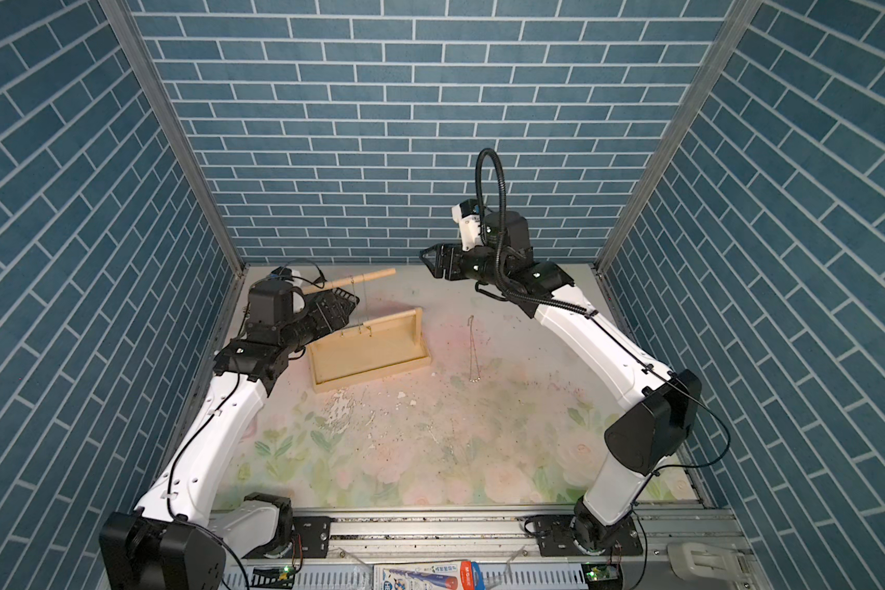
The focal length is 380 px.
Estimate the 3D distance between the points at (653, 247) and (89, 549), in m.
1.400
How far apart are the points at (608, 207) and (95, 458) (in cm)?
133.9
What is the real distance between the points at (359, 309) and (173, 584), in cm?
78.2
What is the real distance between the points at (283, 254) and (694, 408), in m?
1.119
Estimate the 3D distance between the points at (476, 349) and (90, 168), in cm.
91.5
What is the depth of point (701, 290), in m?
0.854
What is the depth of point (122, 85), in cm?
76.3
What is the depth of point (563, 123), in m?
0.916
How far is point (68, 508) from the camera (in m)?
0.636
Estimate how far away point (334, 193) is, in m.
1.064
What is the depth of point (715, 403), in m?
0.824
